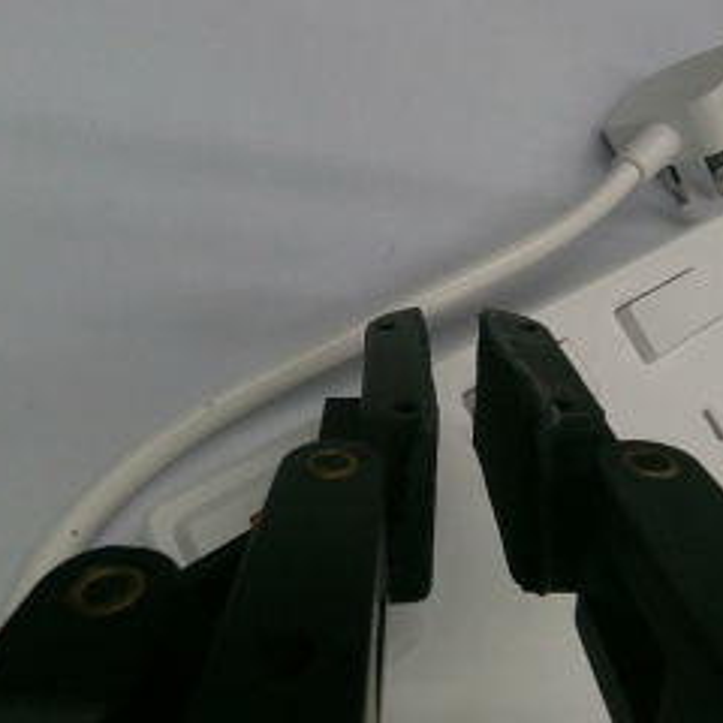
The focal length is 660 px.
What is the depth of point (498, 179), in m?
0.178
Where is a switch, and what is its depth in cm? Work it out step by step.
Location: (676, 308)
Edge pixels: (656, 286), (687, 337)
Apparent size = sqrt((687 - 656)^2 + (337 - 286)^2) = 60 px
Real size ≈ 1.4 cm
Depth = focal length * real size / apparent size = 660 * 1.4 / 60 = 15.4 cm
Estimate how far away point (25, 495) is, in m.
0.123
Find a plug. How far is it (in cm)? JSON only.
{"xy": [700, 97], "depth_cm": 16.3}
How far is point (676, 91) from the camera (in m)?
0.174
